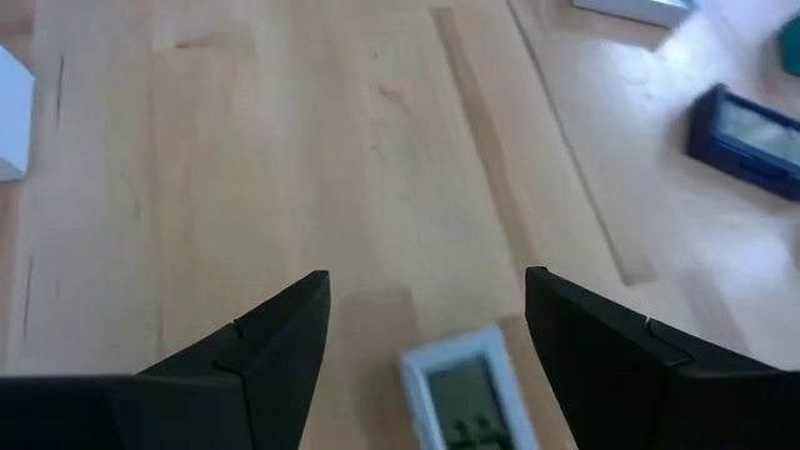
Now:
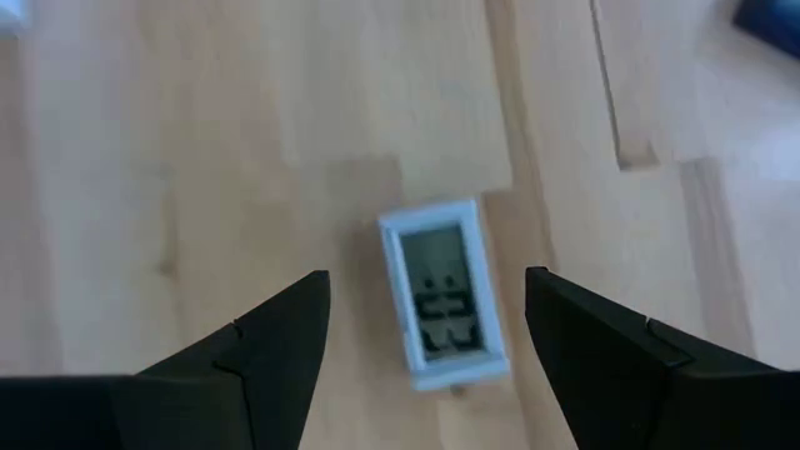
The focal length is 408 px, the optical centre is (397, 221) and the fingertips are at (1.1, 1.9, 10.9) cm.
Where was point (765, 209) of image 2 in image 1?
[766, 313]
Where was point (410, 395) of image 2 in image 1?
out of view
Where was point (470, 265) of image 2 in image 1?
[502, 401]
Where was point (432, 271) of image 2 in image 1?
[462, 411]
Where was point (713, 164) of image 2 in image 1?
[706, 274]
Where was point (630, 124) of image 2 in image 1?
[625, 243]
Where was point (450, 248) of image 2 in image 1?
[478, 385]
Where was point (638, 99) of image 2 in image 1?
[625, 219]
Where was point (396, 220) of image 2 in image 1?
[418, 355]
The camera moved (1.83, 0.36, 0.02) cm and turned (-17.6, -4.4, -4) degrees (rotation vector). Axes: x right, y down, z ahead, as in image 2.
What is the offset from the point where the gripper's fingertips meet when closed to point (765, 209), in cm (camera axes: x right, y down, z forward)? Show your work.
Same point in image 1: (766, 313)
Lens distortion: small
Without the rotation = (766, 313) rotated by (17.6, 4.4, 4) degrees = (810, 216)
Disparity in x = 810 - 765 = 45 px
Pixels from centre = 810 - 397 = 413 px
Depth = (focal length * move right - pixels from centre * move ahead) / disparity = (408 * 1.83 - 413 * 0.02) / 45 = (746.64 - 8.26) / 45 = 738.38 / 45 = 16.4 cm
Right of the camera ~ 15.0 cm
Down from the camera ~ -0.5 cm
From the fingertips = (right, down, depth) - fingertips = (15.0, -0.5, 16.4) - (1.1, 1.9, 10.9) = (13.9, -2.4, 5.5) cm
Is that point where the fingertips would close? no
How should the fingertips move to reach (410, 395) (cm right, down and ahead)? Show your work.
Same point in image 1: out of view, so can't triangulate
Depth ~ 17.0 cm
Right of the camera = (x - centre x) * depth / focal length = (410 - 397) * 17.0 / 408 = 0.5 cm
Down from the camera = (y - centre y) * depth / focal length = (395 - 221) * 17.0 / 408 = 7.2 cm
From the fingertips = (right, down, depth) - fingertips = (0.5, 7.2, 17.0) - (1.1, 1.9, 10.9) = (-0.6, 5.3, 6.1) cm
Is that point where the fingertips would close? no
